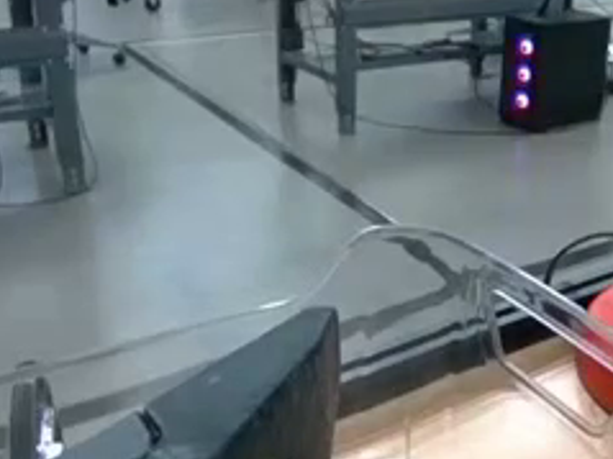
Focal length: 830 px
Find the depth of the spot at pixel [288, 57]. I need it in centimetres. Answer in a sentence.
Relative to the camera, the spot at pixel [288, 57] sits at a depth of 382.1 centimetres.

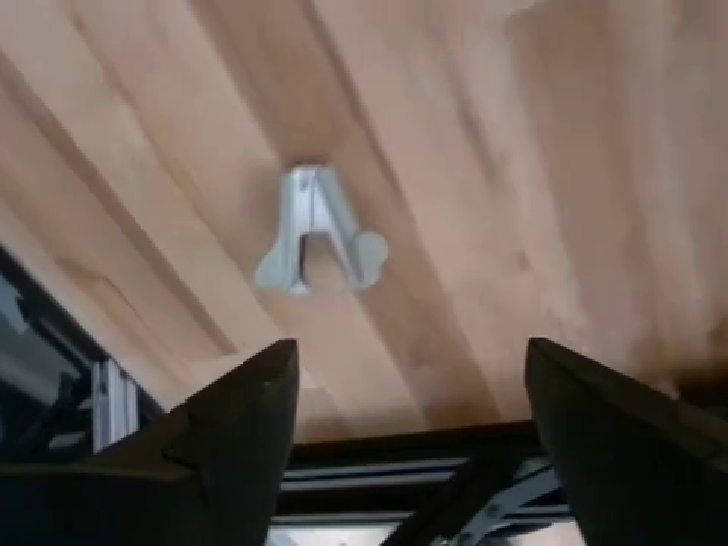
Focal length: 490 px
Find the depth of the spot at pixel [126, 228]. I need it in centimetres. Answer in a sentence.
Relative to the camera, the spot at pixel [126, 228] sits at a depth of 24.9 centimetres.

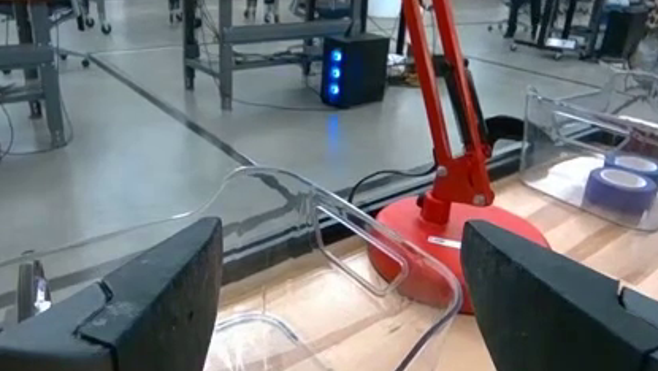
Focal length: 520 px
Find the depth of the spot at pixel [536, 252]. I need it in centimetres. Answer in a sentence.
Relative to the camera, the spot at pixel [536, 252] sits at a depth of 9.0 centimetres.

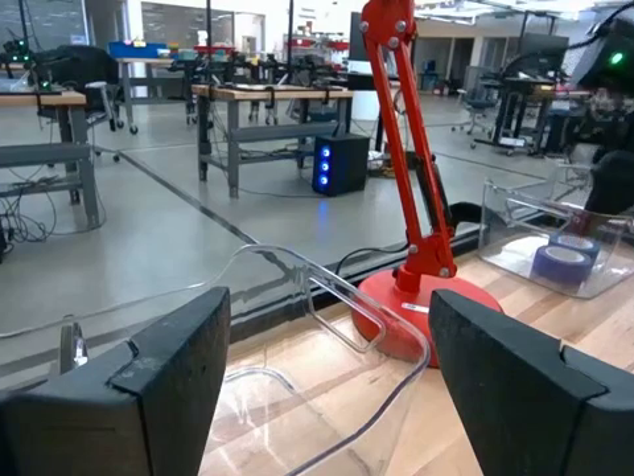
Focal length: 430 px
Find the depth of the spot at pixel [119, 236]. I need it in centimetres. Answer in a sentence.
Relative to the camera, the spot at pixel [119, 236] sits at a depth of 272.3 centimetres.

